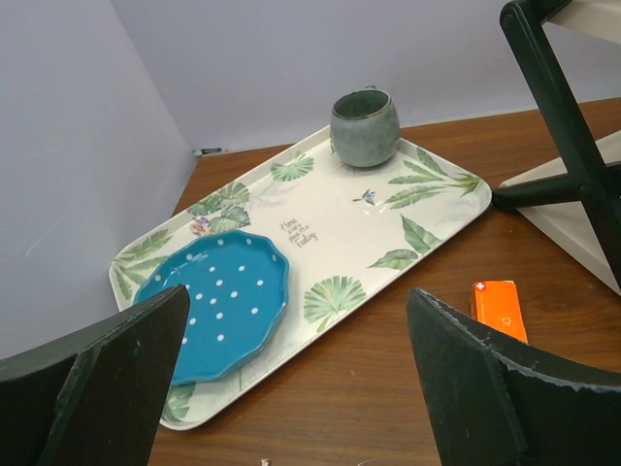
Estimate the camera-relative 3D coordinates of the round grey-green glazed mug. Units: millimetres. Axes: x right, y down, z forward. (62, -147, 482)
